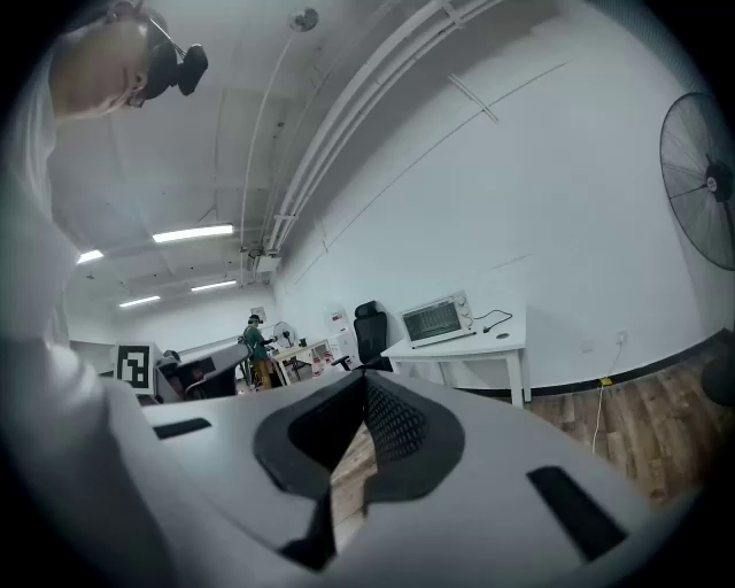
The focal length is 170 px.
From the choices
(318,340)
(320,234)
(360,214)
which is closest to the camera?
(360,214)

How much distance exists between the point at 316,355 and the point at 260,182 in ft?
11.754

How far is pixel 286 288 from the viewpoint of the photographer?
4.364 metres

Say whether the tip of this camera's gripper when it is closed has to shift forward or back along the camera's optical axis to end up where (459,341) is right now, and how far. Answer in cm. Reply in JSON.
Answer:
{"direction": "forward", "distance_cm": 75.9}

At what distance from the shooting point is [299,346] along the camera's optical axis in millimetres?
3099

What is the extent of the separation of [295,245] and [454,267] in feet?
10.464

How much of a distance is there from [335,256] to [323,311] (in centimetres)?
81.5

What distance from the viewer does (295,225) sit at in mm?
3282

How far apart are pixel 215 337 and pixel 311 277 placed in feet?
13.160

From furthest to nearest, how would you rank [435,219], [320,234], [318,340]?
[318,340] → [320,234] → [435,219]

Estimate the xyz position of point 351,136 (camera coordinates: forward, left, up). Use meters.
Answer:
(1.756, 0.200, 1.965)

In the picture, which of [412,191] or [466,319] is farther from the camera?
[412,191]

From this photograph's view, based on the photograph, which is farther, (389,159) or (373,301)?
(373,301)

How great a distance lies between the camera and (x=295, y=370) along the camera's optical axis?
366.4 centimetres

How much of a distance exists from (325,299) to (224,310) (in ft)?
13.348

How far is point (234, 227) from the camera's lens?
3.047 meters

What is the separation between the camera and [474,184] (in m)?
1.008

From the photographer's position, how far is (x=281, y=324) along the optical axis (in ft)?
15.415

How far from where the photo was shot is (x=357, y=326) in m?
2.078

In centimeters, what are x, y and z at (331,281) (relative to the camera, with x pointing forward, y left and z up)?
(263.1, 56.3, 13.9)

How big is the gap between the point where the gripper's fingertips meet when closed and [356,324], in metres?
2.031

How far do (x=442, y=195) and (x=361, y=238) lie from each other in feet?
3.382

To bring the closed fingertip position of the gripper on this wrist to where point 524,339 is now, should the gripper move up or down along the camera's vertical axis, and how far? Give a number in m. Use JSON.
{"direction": "down", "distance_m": 0.150}

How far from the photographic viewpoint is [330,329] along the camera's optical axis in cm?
239.2

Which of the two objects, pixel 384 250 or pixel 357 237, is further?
pixel 357 237

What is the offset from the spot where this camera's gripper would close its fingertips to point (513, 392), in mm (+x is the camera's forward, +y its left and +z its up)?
(492, -694, -424)

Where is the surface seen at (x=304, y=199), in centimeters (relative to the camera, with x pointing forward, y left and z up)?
(208.4, 84.1, 122.8)
